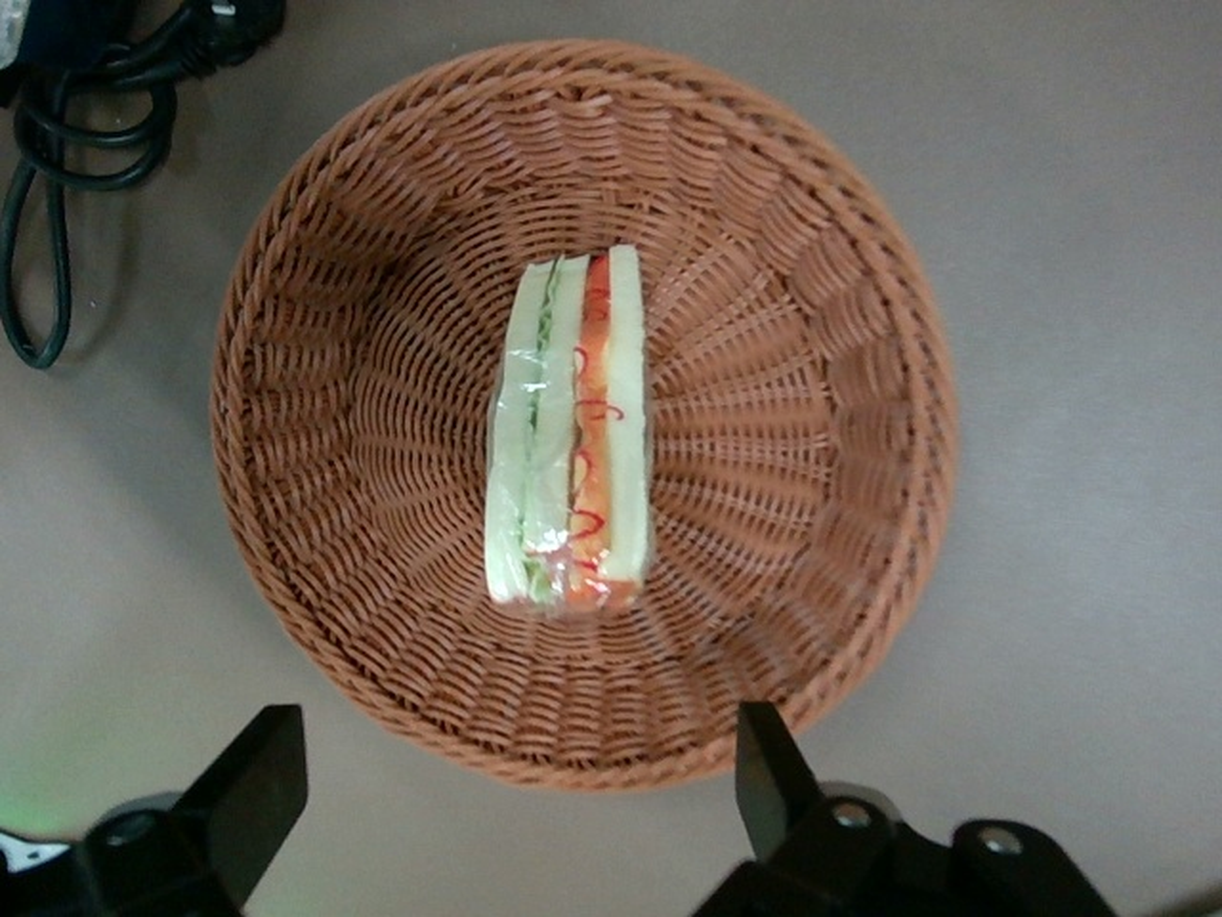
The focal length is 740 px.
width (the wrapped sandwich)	0.050 metres
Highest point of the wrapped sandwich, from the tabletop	0.130 metres
